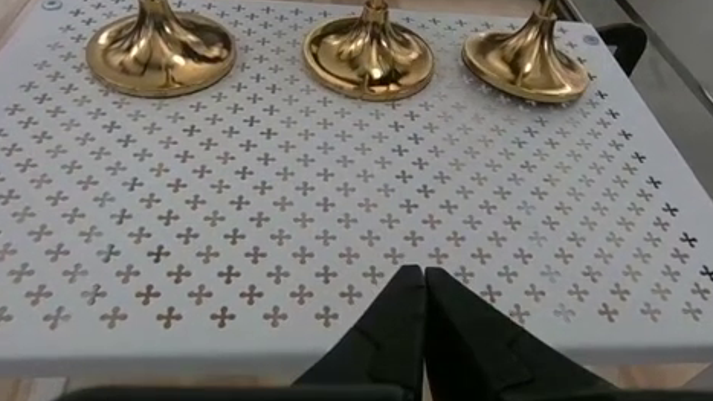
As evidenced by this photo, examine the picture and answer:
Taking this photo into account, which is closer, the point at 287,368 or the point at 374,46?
the point at 287,368

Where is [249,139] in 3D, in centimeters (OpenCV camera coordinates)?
(-4.4, -2.6, 21.0)

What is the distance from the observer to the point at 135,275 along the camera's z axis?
16.4 cm

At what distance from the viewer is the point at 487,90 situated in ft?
0.817

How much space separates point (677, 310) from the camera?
0.556ft

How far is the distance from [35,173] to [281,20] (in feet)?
0.482

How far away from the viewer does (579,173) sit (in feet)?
0.700

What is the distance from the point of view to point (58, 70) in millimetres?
229

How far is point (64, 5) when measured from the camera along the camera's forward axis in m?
0.264

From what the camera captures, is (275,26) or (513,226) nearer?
(513,226)

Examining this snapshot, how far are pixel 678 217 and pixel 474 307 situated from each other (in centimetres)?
16.5

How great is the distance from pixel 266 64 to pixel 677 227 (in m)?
0.198

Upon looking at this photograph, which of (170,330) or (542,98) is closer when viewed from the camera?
(170,330)

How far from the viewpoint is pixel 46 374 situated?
0.473ft

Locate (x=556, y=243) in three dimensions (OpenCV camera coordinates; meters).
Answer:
(0.076, 0.016, 0.185)

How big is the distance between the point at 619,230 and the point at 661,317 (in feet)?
0.125

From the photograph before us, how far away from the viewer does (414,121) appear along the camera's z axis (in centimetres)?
22.7

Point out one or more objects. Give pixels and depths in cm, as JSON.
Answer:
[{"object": "rack", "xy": [344, 230], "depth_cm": 18.1}]
